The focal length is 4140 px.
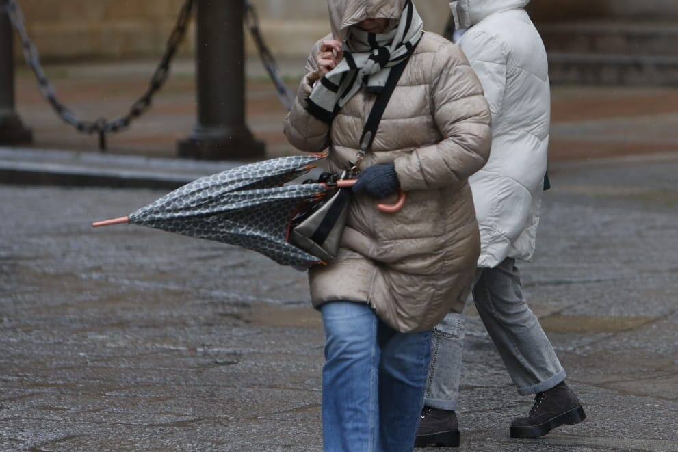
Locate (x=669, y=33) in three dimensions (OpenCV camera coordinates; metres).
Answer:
(2.60, -1.51, 32.49)

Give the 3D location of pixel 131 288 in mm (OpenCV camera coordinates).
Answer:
(-822, 249, 16452)

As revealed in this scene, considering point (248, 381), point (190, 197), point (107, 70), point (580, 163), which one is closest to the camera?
point (190, 197)

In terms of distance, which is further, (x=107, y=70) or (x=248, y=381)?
(x=107, y=70)

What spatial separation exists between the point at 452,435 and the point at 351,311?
1.45 m

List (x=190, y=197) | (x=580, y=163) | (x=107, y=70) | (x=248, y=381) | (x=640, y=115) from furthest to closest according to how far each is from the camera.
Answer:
(x=107, y=70), (x=640, y=115), (x=580, y=163), (x=248, y=381), (x=190, y=197)

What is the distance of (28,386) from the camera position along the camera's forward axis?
41.9 feet

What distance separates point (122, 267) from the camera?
1753cm

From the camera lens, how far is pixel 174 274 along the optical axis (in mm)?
17136

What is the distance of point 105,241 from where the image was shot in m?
19.1

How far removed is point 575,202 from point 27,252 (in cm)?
296

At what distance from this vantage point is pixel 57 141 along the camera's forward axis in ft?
84.9

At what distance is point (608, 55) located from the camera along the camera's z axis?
107ft

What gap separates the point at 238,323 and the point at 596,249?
293 centimetres

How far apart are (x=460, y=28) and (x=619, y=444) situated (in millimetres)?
1255

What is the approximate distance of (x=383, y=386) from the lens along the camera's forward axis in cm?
1007

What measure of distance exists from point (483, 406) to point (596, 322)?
8.18 ft

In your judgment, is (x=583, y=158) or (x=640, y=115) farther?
(x=640, y=115)

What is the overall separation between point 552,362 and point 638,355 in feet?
7.14

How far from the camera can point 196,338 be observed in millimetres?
14305

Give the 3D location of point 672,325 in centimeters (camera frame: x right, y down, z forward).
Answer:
(116, 35, 1441)

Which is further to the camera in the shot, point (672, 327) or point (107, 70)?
point (107, 70)

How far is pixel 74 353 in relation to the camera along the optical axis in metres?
13.8
